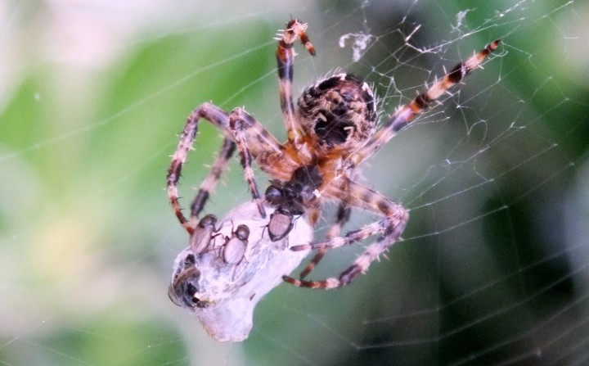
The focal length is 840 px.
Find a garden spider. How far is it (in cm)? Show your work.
Pixel: (312, 156)
Edge pixels: (175, 208), (499, 41)
Apparent size = sqrt((499 - 175)^2 + (208 - 41)^2) = 365 px
Real size ≈ 2.9 cm
Depth = focal length * real size / apparent size = 840 * 2.9 / 365 = 6.7 cm
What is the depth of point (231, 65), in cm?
6.7
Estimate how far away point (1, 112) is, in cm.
6.3
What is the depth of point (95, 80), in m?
0.064
